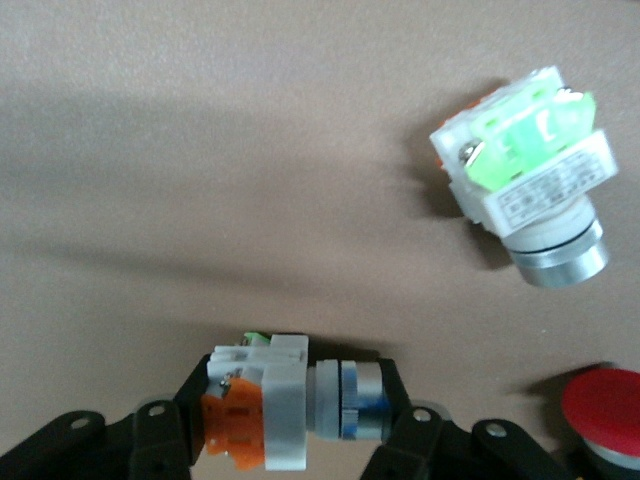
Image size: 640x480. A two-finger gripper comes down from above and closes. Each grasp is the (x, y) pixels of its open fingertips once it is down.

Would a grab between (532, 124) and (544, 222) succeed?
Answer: No

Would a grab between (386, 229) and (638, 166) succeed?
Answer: Yes

